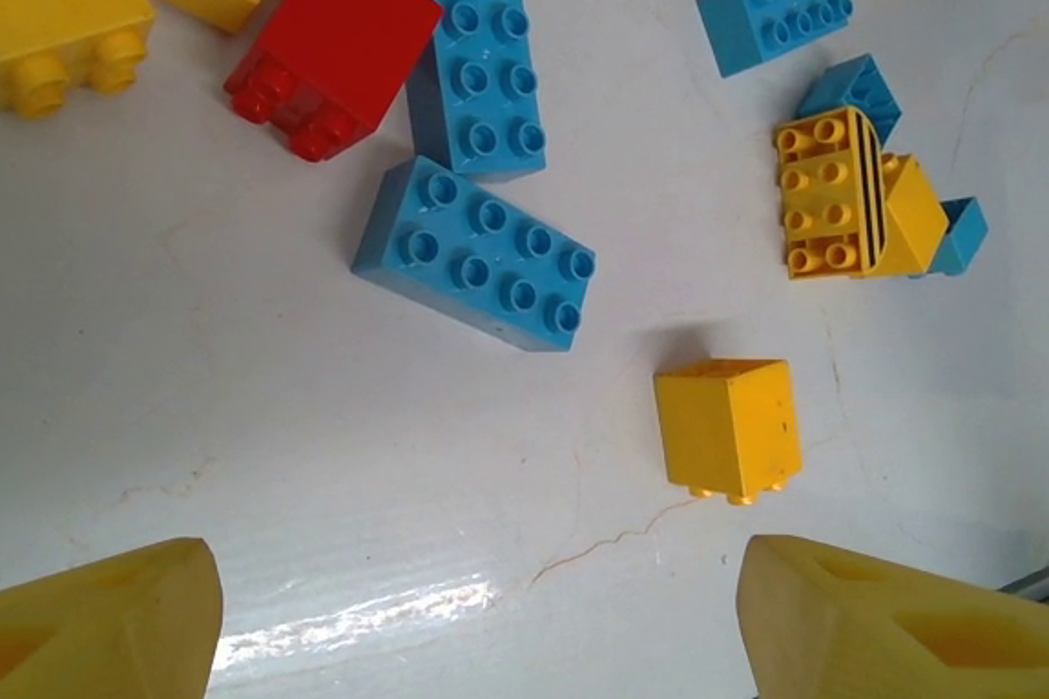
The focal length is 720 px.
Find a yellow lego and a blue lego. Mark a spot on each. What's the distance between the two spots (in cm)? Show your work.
Yellow lego: at (727, 427), depth ≈ 22.6 cm
Blue lego: at (477, 250), depth ≈ 19.0 cm
Offset in the image plane ≈ 9.5 cm
Depth offset = 22.6 - 19.0 = 3.6 cm
Straight-line distance = √(offset in the image plane² + depth offset²) = √(9.5² + 3.6²) = 10.2 cm
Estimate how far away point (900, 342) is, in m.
0.335
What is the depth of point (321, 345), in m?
0.186
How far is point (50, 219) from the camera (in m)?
0.155
